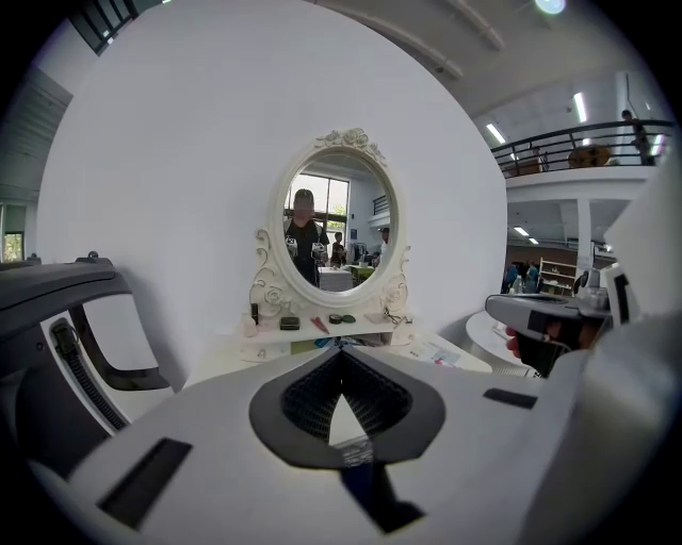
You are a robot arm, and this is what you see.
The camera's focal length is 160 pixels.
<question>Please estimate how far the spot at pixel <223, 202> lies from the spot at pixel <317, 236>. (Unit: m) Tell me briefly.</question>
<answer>Looks like 0.345 metres.</answer>
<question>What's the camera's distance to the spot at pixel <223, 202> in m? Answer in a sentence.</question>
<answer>It's 0.436 metres away.</answer>
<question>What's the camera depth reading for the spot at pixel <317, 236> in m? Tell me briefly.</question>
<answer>Close to 0.582 metres.</answer>
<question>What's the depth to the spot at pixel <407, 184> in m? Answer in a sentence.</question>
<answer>The spot at pixel <407, 184> sits about 0.635 metres away.</answer>
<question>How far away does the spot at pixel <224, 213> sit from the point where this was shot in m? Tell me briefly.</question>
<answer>Maybe 0.444 metres.</answer>
